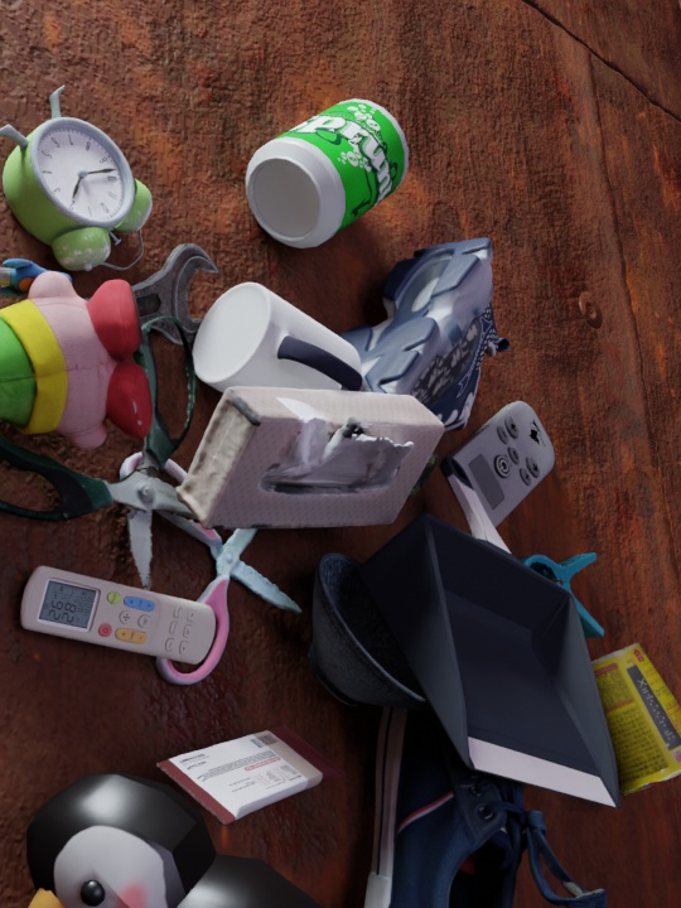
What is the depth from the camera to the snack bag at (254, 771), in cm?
71.7
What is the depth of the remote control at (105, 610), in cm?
70.9
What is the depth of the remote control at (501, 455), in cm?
105.3
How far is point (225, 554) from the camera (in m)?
0.78
